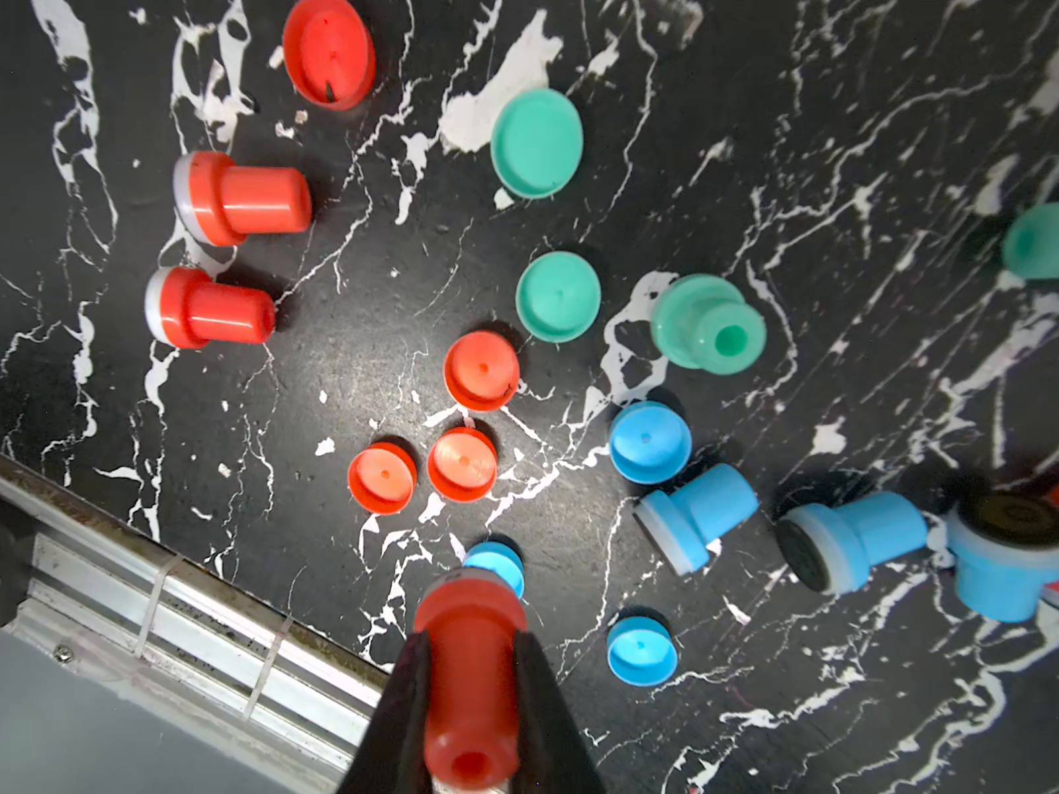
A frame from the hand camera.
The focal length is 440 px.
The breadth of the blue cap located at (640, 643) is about 27 mm.
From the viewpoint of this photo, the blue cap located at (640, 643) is 180 mm away.
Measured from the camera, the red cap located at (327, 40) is 133 mm away.
